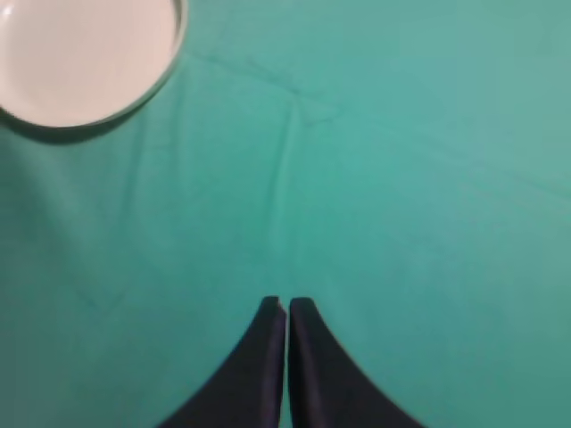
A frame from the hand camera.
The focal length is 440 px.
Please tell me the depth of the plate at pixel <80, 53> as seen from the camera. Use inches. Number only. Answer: 14.3
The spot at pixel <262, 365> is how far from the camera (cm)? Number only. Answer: 8.1
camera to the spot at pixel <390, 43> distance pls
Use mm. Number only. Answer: 339
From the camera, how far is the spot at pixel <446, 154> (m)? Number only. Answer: 0.311
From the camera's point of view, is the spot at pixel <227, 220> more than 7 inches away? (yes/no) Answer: yes
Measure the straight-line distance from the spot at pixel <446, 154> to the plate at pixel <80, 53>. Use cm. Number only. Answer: 30.0
